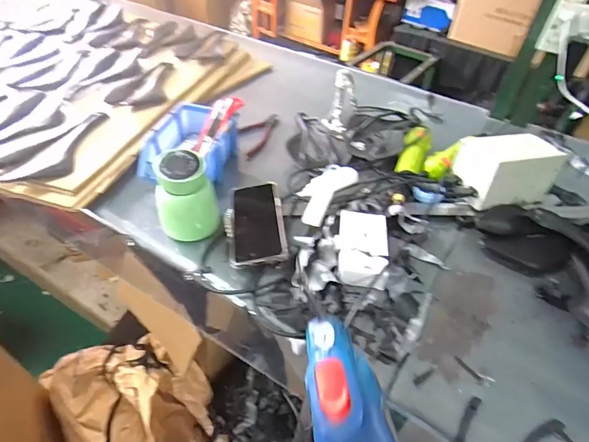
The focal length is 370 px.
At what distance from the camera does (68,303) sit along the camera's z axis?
1.35 meters

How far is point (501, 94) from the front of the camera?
3.012 ft

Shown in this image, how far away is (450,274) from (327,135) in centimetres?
36.1

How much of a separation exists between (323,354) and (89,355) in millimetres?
994

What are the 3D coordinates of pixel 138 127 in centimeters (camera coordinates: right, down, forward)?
(-29.7, -17.8, 71.2)

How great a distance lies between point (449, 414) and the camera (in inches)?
15.71

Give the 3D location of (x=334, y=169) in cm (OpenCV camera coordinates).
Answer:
(7.1, -8.9, 64.2)

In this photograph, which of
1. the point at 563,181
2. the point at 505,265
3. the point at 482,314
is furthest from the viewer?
the point at 563,181

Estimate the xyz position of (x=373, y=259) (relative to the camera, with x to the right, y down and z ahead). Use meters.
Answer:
(0.111, 0.055, 0.514)

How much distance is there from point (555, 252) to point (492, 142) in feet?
0.63

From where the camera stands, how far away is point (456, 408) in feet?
1.32

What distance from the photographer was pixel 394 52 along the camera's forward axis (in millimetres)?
2621

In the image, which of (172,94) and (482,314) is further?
(172,94)

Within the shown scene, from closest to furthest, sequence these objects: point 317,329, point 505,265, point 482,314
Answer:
point 317,329 < point 482,314 < point 505,265

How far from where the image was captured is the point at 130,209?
605mm

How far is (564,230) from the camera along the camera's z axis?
0.54m

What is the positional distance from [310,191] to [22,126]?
1.777ft

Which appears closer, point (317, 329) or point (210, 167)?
point (317, 329)

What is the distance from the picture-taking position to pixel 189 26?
1.14 meters

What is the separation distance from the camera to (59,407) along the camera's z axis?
40.07 inches

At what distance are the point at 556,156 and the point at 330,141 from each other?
38.4cm

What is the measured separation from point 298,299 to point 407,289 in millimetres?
157

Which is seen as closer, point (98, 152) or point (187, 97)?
point (98, 152)
